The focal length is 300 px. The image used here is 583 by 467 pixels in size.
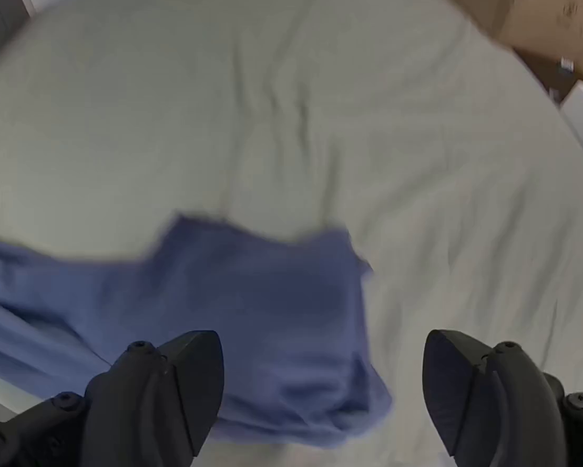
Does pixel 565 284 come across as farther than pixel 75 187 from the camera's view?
No

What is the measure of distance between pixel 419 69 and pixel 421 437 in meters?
0.444

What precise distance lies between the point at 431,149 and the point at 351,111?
10.1 cm

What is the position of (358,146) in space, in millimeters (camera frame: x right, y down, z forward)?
(70, -92, 299)

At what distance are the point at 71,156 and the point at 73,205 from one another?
3.17 inches

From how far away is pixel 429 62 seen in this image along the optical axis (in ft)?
1.208

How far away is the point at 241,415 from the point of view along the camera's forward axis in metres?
0.183

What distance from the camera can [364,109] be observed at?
1.053 feet

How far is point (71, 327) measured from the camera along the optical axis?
0.210m

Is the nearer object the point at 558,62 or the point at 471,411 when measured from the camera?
the point at 471,411

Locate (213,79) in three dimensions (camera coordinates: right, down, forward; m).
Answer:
(-0.105, -0.197, 0.348)

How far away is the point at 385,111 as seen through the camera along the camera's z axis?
0.320 m

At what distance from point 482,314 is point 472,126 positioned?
0.773ft

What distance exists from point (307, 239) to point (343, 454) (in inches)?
7.13

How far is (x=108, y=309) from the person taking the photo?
21.3cm

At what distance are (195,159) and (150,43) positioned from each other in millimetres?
293

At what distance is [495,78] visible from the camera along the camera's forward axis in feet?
1.195

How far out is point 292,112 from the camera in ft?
1.042

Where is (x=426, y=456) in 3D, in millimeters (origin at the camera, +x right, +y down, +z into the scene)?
(103, 185, 184)

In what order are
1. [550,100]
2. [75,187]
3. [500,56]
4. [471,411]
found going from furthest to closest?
[500,56]
[550,100]
[75,187]
[471,411]

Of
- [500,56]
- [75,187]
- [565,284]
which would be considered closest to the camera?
[565,284]

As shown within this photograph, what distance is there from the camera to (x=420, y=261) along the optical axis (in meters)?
0.248

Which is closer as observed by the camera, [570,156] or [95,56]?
[570,156]
